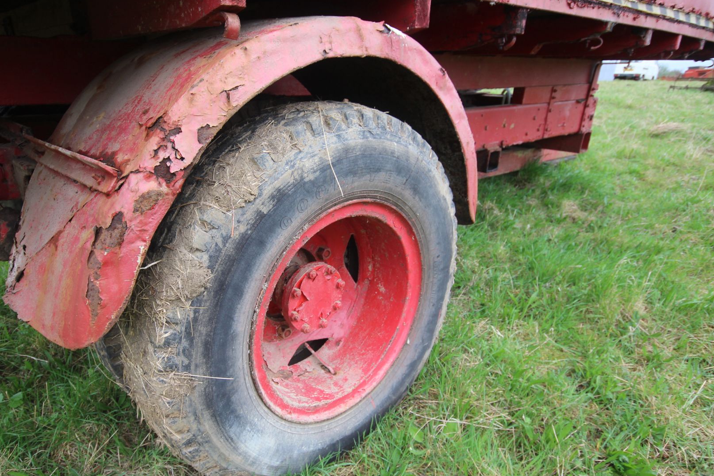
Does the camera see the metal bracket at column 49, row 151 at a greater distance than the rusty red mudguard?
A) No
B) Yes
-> B
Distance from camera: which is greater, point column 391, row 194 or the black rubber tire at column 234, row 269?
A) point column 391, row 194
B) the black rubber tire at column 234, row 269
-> A
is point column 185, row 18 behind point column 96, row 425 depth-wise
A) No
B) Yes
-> A
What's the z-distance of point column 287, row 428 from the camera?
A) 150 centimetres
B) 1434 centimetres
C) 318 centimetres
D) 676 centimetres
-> A
